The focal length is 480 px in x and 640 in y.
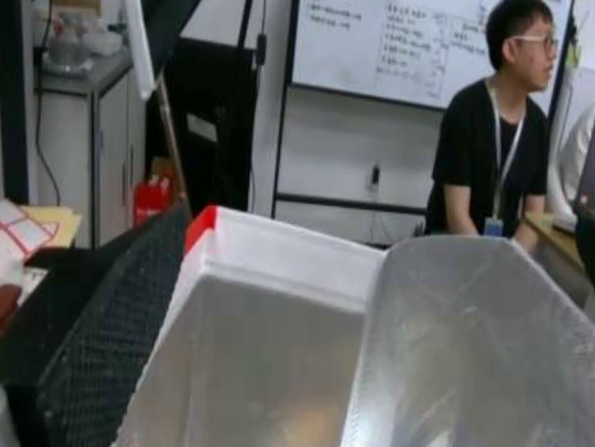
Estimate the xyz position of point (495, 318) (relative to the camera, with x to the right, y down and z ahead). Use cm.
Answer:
(13.2, 4.8, 30.6)

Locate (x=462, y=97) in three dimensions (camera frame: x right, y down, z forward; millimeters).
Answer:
(599, -342, 1656)

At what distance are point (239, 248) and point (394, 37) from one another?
7.440ft

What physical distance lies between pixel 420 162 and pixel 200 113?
1304 millimetres

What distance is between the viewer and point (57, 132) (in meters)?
1.551

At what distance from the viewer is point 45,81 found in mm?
1515

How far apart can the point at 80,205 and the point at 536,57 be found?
1.595 m

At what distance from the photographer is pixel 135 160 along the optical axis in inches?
93.11

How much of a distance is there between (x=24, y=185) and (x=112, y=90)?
667mm

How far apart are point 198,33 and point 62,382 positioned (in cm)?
259.1

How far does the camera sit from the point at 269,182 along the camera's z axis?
275.6cm

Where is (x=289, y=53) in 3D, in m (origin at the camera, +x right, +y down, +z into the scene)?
(-0.038, -0.645, 2.384)

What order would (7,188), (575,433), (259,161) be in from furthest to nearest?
1. (259,161)
2. (7,188)
3. (575,433)

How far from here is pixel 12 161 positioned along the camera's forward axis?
3.879 ft

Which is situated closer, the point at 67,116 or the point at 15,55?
the point at 15,55

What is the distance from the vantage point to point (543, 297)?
274 mm

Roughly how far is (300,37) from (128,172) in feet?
3.134

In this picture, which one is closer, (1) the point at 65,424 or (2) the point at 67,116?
(1) the point at 65,424

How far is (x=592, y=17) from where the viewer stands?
8.119 ft

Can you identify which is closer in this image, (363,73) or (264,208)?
(363,73)

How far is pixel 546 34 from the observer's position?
5.065ft

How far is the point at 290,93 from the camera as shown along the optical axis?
2.649 metres

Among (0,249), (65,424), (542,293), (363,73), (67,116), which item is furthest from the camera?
(363,73)
